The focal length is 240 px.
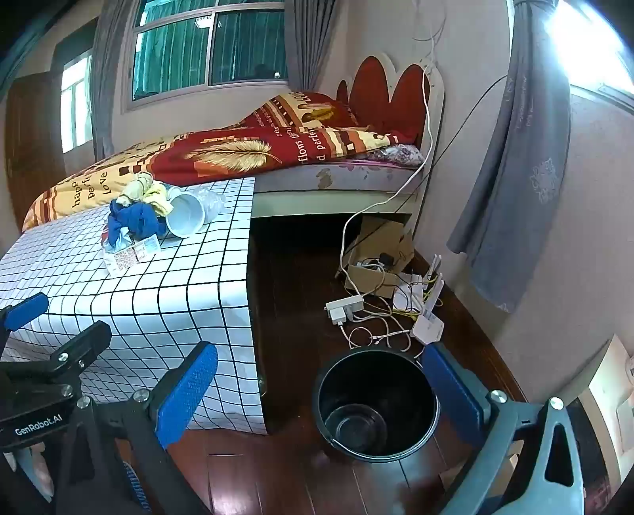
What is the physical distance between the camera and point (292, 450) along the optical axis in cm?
48.8

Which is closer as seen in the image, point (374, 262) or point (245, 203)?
point (245, 203)

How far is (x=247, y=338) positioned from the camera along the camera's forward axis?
0.35 m

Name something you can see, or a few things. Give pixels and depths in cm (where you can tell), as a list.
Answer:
- clear plastic cup (212, 202)
- checked tablecloth (159, 301): 28.1 cm
- grey curtain (515, 178): 39.6 cm
- black bin (329, 369): 43.1 cm
- cardboard box (377, 254): 112.9 cm
- white router (428, 329): 78.4 cm

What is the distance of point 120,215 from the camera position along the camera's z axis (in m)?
0.29

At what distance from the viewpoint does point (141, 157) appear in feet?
2.32

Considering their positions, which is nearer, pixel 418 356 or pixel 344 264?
pixel 418 356

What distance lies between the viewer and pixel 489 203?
51.2cm

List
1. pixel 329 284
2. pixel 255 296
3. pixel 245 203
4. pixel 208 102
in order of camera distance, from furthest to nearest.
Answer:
pixel 208 102 → pixel 329 284 → pixel 255 296 → pixel 245 203

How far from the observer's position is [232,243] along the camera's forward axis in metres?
0.39

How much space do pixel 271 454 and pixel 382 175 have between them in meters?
0.99

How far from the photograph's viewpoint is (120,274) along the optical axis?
1.018 ft

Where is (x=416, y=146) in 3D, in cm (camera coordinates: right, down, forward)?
(41.5, -54.2, 88.4)

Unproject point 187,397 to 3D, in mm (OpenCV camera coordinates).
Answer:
(-53, 50, 77)

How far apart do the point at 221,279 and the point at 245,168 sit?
1.804ft

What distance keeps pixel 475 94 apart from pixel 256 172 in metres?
0.85

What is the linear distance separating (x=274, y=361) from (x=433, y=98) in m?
1.17

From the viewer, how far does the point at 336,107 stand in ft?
4.44
